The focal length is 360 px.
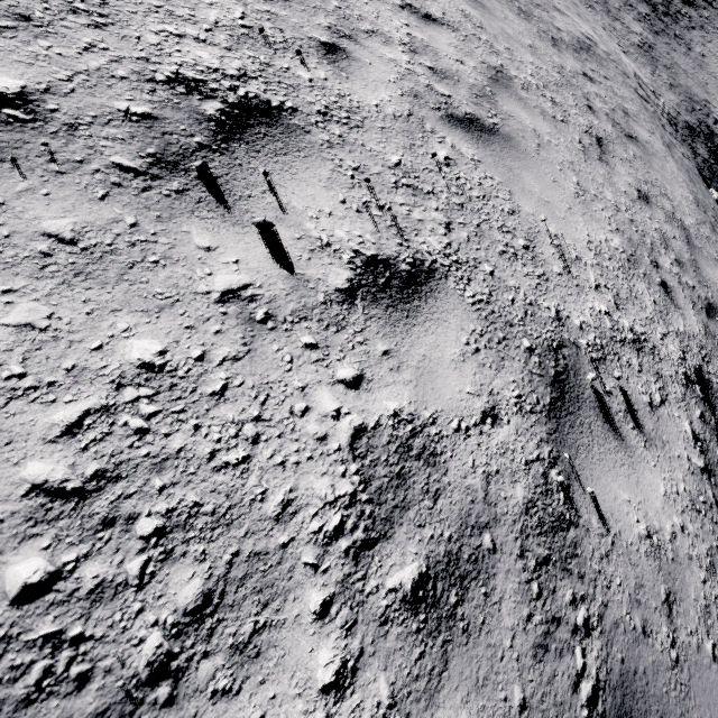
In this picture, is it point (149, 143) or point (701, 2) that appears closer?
point (149, 143)

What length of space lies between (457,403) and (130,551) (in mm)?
1222

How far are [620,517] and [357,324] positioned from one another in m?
1.61

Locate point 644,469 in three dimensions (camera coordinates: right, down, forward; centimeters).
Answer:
(165, 64, 207)

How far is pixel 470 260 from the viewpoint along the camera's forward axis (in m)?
2.13

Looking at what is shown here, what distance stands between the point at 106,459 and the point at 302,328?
0.71 metres

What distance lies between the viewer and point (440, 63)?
3574mm

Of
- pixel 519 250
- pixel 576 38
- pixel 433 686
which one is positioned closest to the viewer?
pixel 433 686

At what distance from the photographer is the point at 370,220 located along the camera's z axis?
1.84 meters

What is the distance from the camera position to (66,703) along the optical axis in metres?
0.69

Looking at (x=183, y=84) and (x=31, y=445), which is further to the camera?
(x=183, y=84)

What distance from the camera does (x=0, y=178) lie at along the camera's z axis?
1056 millimetres

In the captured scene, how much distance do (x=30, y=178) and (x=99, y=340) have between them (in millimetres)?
585

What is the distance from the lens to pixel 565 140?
452cm

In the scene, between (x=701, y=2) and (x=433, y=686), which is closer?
(x=433, y=686)

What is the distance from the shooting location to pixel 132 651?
2.51ft

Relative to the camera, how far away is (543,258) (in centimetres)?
267

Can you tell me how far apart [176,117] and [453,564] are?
204 cm

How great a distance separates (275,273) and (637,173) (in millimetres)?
7110

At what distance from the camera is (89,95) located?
134 centimetres

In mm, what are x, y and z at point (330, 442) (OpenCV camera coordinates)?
(-95, 276, 1188)

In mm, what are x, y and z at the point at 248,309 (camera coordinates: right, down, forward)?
(-389, -176, 1263)

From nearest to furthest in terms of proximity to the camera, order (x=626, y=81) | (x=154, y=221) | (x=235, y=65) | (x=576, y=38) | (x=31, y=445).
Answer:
(x=31, y=445), (x=154, y=221), (x=235, y=65), (x=576, y=38), (x=626, y=81)
